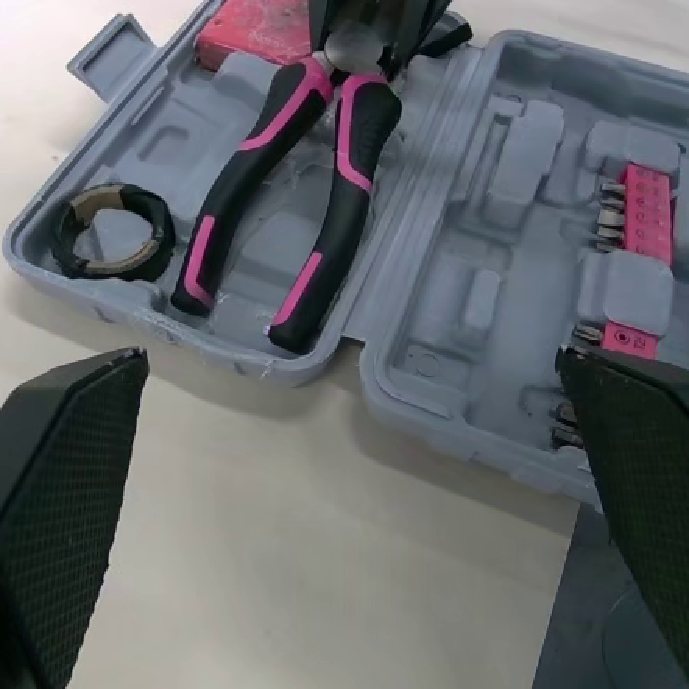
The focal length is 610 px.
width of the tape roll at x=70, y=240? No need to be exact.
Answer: approximately 4cm
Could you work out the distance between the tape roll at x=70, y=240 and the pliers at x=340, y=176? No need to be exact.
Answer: approximately 10cm
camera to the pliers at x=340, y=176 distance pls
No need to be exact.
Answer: approximately 21cm
